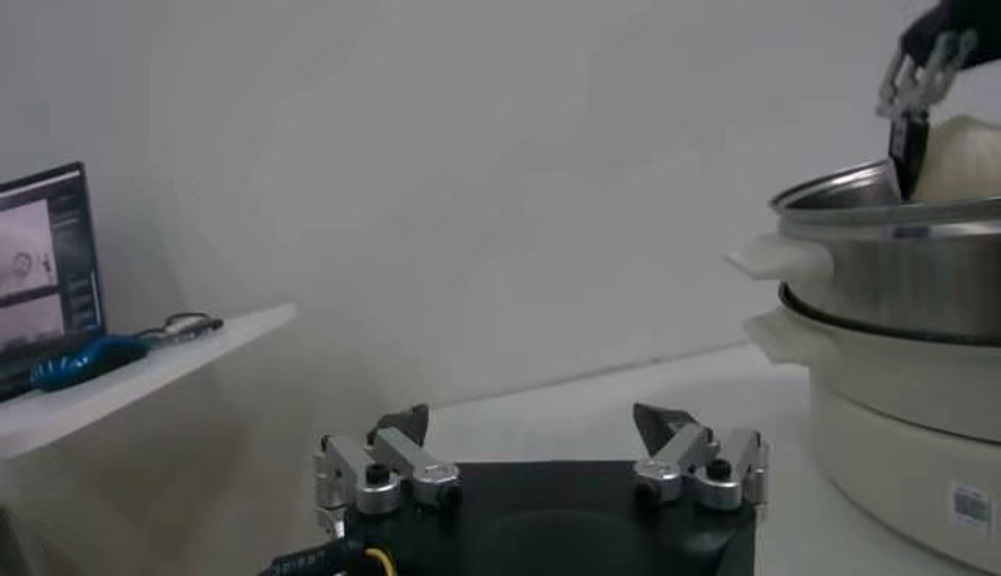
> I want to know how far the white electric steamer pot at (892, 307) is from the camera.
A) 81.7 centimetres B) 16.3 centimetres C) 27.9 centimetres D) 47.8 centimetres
C
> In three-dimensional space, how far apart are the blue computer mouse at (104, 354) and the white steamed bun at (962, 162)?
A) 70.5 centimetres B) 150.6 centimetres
A
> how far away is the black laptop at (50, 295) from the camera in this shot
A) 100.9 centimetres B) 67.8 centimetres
B
